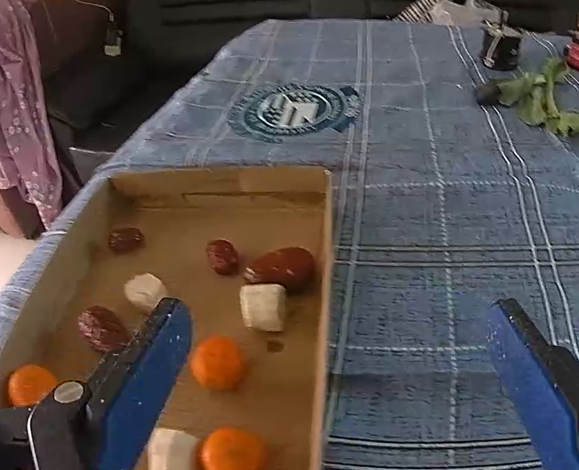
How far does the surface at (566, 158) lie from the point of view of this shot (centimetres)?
Depth: 35.4 centimetres.
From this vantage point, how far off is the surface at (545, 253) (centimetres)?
Estimated at 28.7 centimetres.
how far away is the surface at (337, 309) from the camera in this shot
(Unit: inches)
11.1 inches.
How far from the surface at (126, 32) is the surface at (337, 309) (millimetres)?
Roughly 1638 millimetres in a straight line.
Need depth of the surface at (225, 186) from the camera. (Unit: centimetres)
The surface at (225, 186) sits about 35.4 centimetres away.
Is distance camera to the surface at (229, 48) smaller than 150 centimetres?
yes
